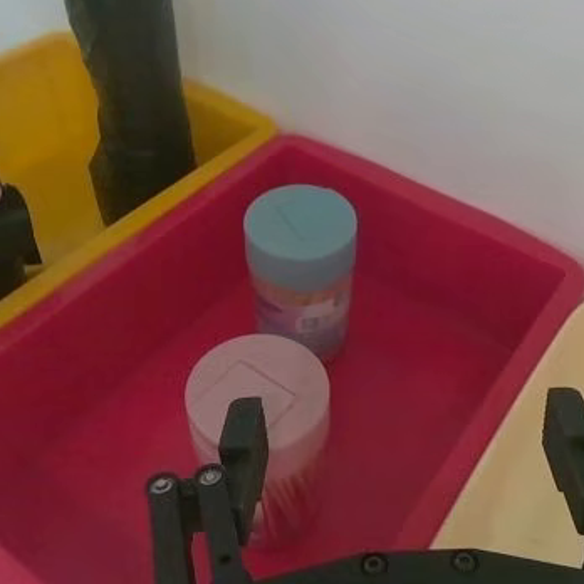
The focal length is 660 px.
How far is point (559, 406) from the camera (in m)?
0.166
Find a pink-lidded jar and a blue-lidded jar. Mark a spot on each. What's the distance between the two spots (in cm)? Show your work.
Pink-lidded jar: pixel (269, 366), depth ≈ 23.2 cm
Blue-lidded jar: pixel (299, 224), depth ≈ 28.3 cm
Offset across the image ≈ 5.5 cm
Depth offset = 28.3 − 23.2 = 5.1 cm
Straight-line distance = √(offset across the image² + depth offset²) = √(5.5² + 5.1²) = 7.5 cm
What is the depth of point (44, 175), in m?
0.407
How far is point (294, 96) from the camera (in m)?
0.353
